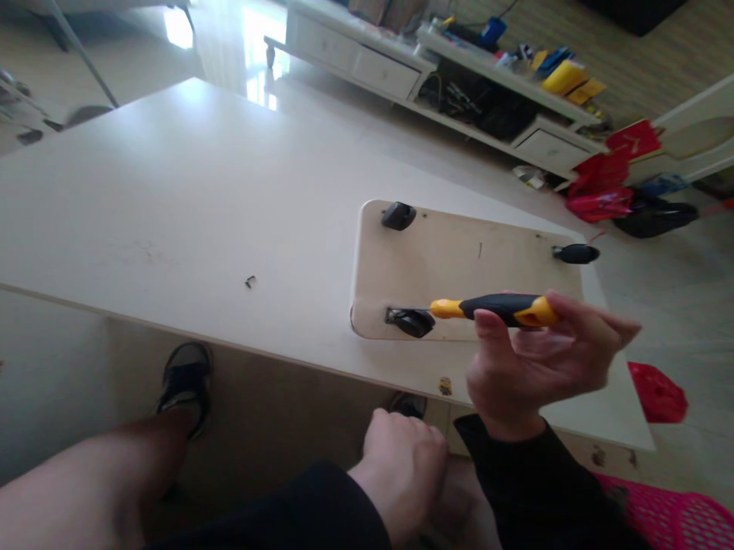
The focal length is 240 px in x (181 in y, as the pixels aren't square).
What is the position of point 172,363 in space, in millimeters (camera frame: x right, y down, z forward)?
(-497, 298, 546)

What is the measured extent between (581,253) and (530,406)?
0.43 metres

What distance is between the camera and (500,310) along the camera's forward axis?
0.18 meters

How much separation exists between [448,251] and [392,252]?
4.04 inches

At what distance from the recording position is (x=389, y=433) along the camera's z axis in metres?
0.23

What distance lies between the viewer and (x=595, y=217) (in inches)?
75.02

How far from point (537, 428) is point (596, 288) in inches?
55.07

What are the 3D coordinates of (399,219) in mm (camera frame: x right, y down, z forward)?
(43, -102, 342)

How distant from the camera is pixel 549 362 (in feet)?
0.58

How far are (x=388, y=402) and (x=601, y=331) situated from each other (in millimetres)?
725

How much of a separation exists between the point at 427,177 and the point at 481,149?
86.2 cm

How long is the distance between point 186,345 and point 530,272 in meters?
0.82

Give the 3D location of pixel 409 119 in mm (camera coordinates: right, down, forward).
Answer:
(275, -1388, 1675)

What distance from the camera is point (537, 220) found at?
818 millimetres

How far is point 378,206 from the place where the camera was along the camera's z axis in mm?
380

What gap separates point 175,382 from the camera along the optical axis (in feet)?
1.59

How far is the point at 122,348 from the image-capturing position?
0.52 meters

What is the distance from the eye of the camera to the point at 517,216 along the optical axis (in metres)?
0.80
